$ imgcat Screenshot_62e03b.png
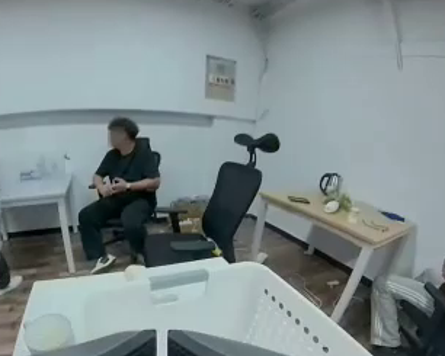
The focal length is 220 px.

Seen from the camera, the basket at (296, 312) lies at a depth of 0.24 m.
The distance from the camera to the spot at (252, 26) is 3.02 m.
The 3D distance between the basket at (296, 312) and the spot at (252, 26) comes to 3.63 m.
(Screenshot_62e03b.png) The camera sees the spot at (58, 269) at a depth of 1.48 m.
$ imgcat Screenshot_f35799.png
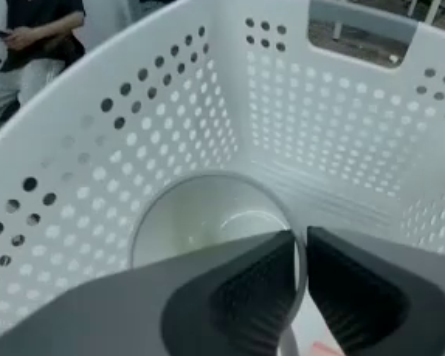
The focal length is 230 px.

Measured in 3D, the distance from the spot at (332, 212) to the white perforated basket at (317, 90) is 0.15 m.
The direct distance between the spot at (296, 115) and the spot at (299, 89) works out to 0.03 m.
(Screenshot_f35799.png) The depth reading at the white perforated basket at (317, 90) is 0.18 m.
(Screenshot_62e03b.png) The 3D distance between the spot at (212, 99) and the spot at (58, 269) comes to 2.66 m.
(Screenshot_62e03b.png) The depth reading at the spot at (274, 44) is 3.01 m.
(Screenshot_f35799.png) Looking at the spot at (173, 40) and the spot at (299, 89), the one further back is the spot at (299, 89).
